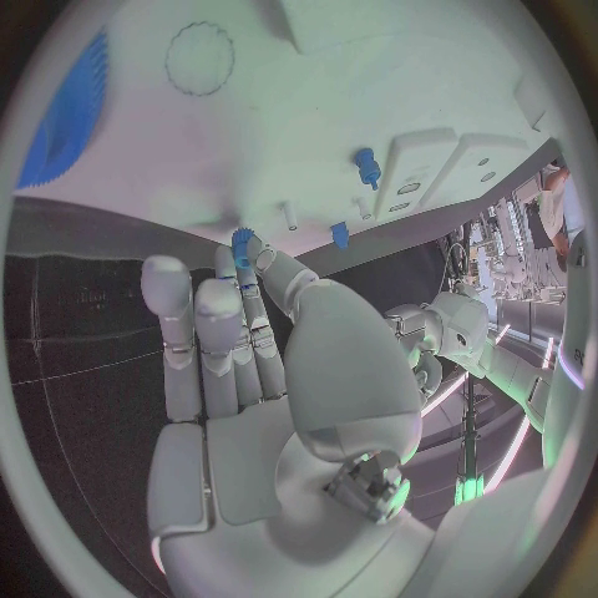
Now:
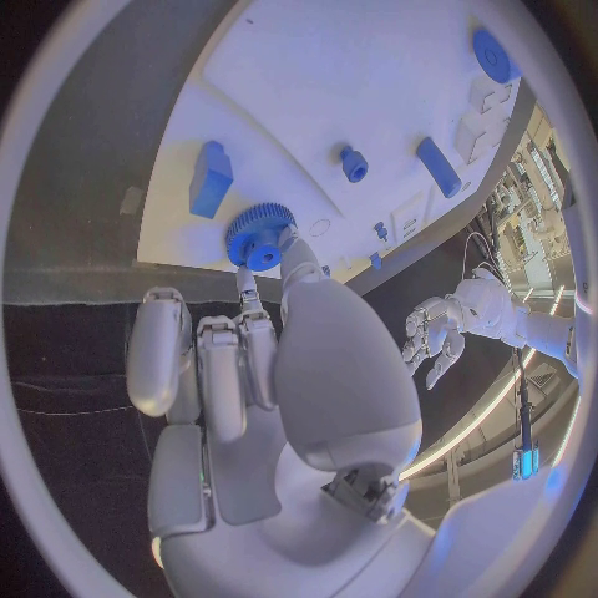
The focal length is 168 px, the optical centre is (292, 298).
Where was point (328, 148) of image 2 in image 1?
moved
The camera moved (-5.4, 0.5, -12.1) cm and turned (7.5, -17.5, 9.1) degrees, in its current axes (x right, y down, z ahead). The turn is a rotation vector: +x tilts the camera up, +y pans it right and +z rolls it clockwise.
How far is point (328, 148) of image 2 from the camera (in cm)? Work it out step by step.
Match in image 1: it moved, so can't triangulate
Depth by eye ≈ 8.0 cm
